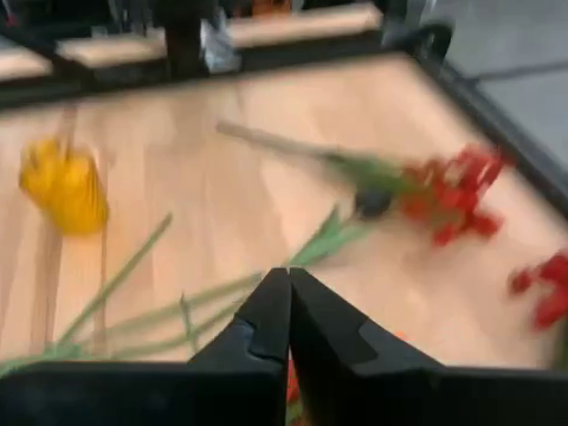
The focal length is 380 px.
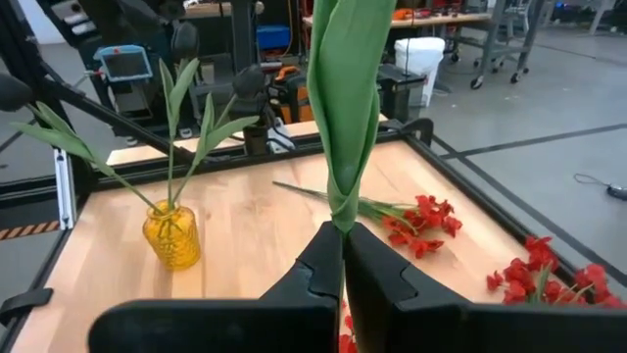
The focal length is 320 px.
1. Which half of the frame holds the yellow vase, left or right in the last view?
left
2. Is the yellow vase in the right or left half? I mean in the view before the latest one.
left
